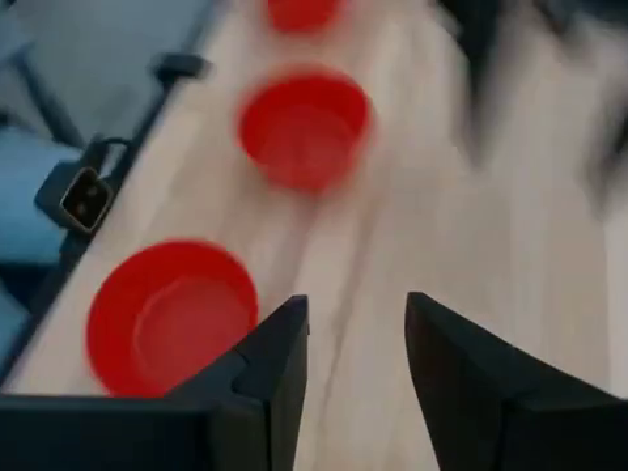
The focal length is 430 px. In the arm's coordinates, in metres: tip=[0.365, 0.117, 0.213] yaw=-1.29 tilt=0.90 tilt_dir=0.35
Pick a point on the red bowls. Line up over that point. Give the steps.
Red bowls: at (170, 314)
Where the gripper would land: (353, 422)
Offset right in the picture: about -0.136 m
Offset up in the picture: about 0.076 m
Picture right, in the arm's axes = (cos(yaw), sin(yaw)) = (cos(-1.29), sin(-1.29)) = (0.277, -0.961)
Picture up, in the arm's axes = (-sin(yaw), cos(yaw)) = (0.961, 0.277)
Move = offset right * picture right + offset up * picture up = -0.136 * (0.277, -0.961) + 0.076 * (0.961, 0.277) = (0.035, 0.152) m
Target = tip + move = (0.365, 0.117) + (0.035, 0.152) = (0.400, 0.269) m
Length of the move = sqrt(0.035^2 + 0.152^2) = 0.156 m
Lined up already (within 0.02 m)? 0.156 >= 0.02, so no
